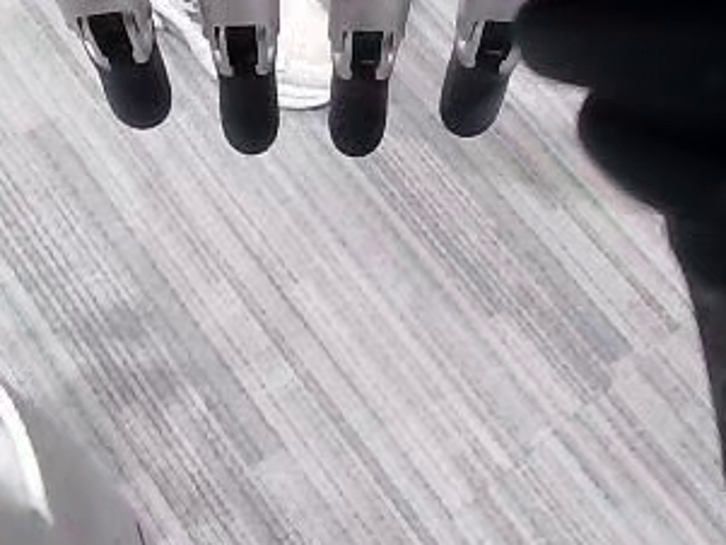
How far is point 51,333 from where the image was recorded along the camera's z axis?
54.1cm

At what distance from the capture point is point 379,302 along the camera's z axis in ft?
1.949

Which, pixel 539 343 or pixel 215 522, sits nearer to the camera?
pixel 215 522

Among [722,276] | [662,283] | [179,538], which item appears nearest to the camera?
[722,276]

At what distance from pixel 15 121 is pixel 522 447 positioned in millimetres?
488

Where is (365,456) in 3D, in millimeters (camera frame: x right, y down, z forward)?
(2, 140, 546)

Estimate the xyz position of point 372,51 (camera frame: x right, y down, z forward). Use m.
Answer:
(0.002, -0.047, 0.158)

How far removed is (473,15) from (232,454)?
1.461ft

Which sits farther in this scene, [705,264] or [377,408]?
[377,408]

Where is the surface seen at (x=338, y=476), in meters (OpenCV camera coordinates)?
(-0.018, 0.153, 0.537)

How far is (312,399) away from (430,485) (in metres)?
0.111

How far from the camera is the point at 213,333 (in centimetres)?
56.3

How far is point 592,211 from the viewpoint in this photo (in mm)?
654

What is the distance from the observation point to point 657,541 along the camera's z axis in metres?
0.556

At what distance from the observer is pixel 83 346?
0.542 meters

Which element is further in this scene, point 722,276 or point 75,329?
point 75,329

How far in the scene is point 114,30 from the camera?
5.60 inches

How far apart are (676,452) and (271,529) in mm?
324

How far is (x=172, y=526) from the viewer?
0.505 meters

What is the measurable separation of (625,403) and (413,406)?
17.4 centimetres

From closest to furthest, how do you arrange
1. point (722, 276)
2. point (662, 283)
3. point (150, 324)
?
point (722, 276)
point (150, 324)
point (662, 283)

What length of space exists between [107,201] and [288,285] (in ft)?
0.535

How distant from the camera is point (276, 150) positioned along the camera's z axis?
24.86 inches
